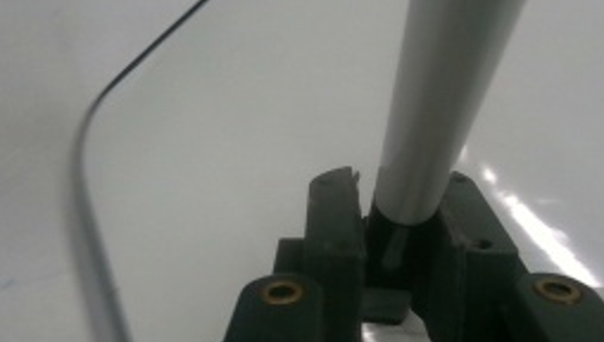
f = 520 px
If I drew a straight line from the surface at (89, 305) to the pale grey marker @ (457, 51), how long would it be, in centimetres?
16.9 centimetres
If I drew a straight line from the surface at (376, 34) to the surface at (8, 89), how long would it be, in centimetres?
19.9 centimetres
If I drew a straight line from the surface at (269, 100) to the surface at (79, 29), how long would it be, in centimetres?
19.8 centimetres
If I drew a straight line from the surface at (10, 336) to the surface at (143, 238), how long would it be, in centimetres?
6.0 centimetres
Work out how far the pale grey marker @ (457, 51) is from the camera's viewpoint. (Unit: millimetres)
58 millimetres
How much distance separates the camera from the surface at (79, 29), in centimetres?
30.6 centimetres
